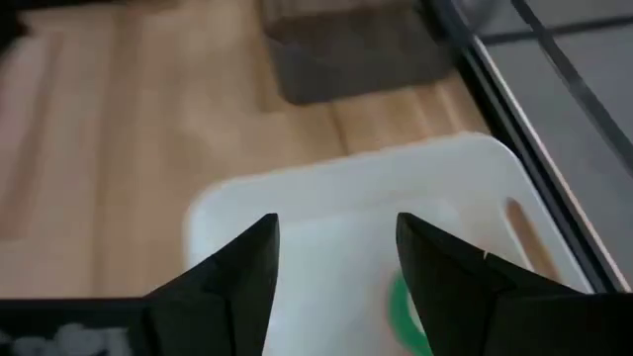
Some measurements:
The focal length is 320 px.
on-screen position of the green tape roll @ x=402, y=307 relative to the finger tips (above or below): Below
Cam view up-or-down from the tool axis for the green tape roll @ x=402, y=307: Down
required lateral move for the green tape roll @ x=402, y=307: Right
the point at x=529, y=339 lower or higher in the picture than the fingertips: Lower
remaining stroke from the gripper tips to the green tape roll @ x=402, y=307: 54 mm
